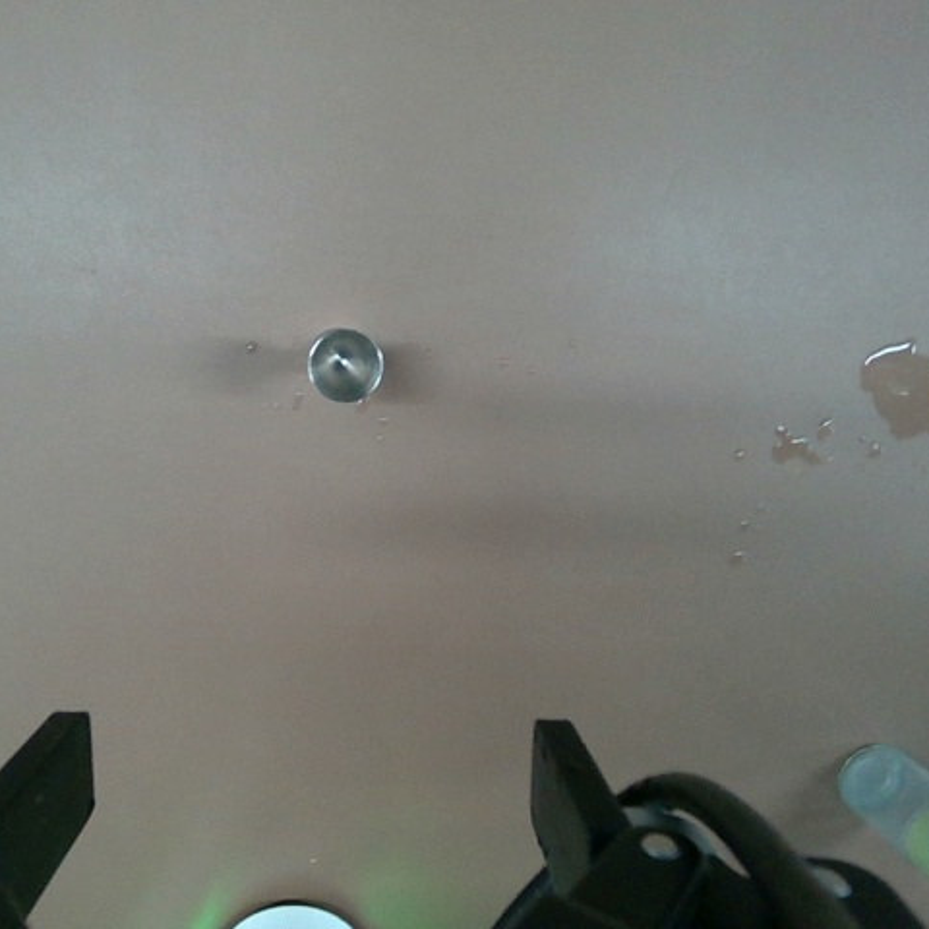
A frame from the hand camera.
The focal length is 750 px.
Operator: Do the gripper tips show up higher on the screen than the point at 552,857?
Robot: yes
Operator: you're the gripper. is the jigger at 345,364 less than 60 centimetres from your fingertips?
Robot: yes
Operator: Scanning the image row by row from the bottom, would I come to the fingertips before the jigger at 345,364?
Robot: yes
